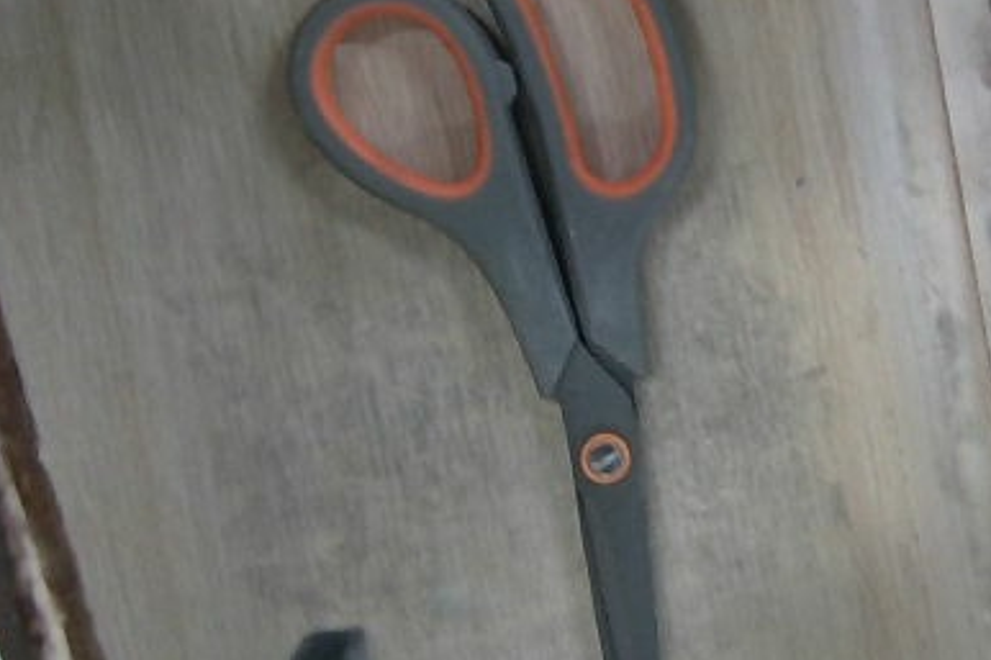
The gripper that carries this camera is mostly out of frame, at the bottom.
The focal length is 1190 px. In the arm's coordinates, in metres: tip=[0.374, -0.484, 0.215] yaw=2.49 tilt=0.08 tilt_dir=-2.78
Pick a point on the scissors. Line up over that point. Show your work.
Scissors: pixel (555, 229)
Going straight down, the gripper lands at: (678, 472)
Gap right in the image ≈ -0.024 m
Gap up in the image ≈ 0.053 m
Image right, in the arm's axes = (cos(yaw), sin(yaw)) = (cos(2.49), sin(2.49)) = (-0.795, 0.606)
Image up, in the arm's axes = (-sin(yaw), cos(yaw)) = (-0.606, -0.795)
Move = gap right × image right + gap up × image up = -0.024 × (-0.795, 0.606) + 0.053 × (-0.606, -0.795) = (-0.013, -0.057) m
New position = tip + move = (0.374, -0.484) + (-0.013, -0.057) = (0.361, -0.541) m
Distance to move = √((-0.013)² + (-0.057)²) = 0.058 m
Lined up before the move (within 0.02 m)? 0.058 ≥ 0.02, so no
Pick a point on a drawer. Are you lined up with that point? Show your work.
Drawer: pixel (263, 425)
Going straight down, the gripper lands at: (678, 472)
Gap right in the image ≈ -0.087 m
Gap up in the image ≈ 0.014 m
Image right, in the arm's axes = (cos(yaw), sin(yaw)) = (cos(2.49), sin(2.49)) = (-0.795, 0.606)
Image up, in the arm's axes = (-sin(yaw), cos(yaw)) = (-0.606, -0.795)
Move = gap right × image right + gap up × image up = -0.087 × (-0.795, 0.606) + 0.014 × (-0.606, -0.795) = (0.061, -0.064) m
New position = tip + move = (0.374, -0.484) + (0.061, -0.064) = (0.435, -0.548) m
Distance to move = √(0.061² + (-0.064)²) = 0.088 m
Lined up (within 0.02 m)? 0.088 ≥ 0.02, so no
